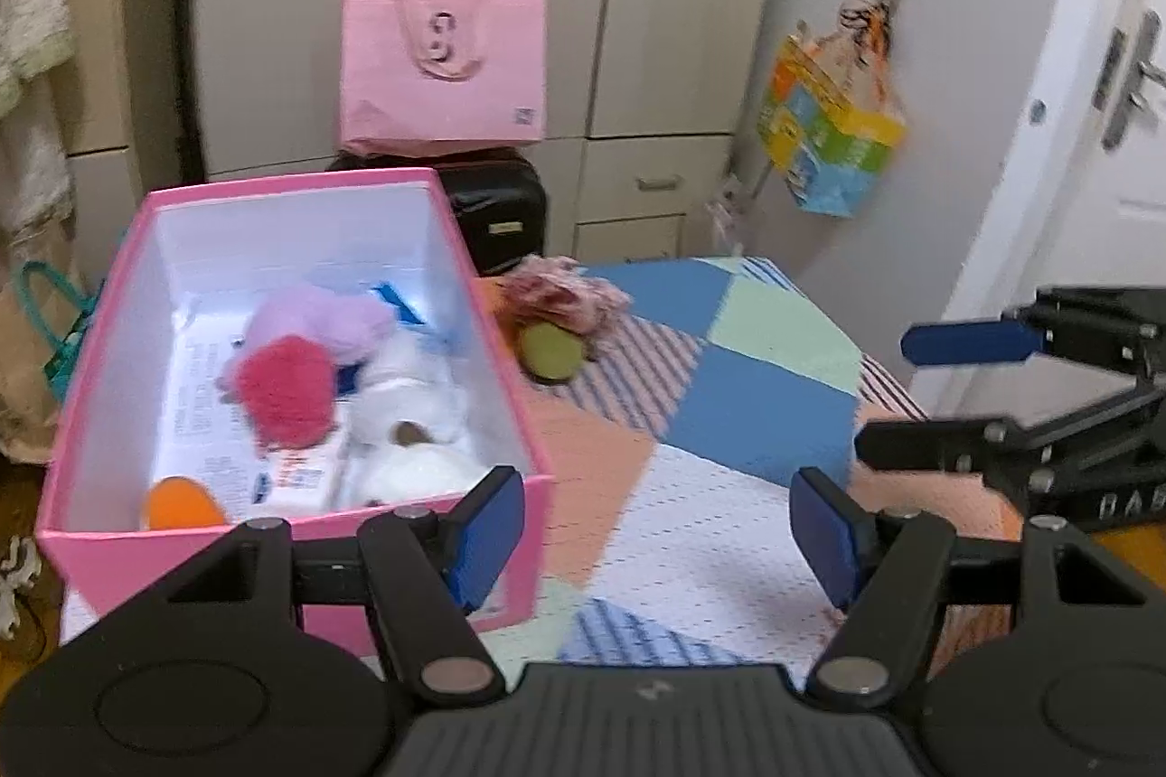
To put the orange ball seen at (183,502) where the green ball seen at (551,351) is, should it go right or left in the photo? right
In terms of width, is the green ball seen at (551,351) smaller than 8 cm? Write 1 for yes and 0 for no. 1
Express, in the camera's frame, the shift needed to bring the purple plush seen at (316,316) to the location of the crumpled pink cloth seen at (561,299): left/right, up/down, forward/back. 13.9 cm right / 1.1 cm up / 5.4 cm forward
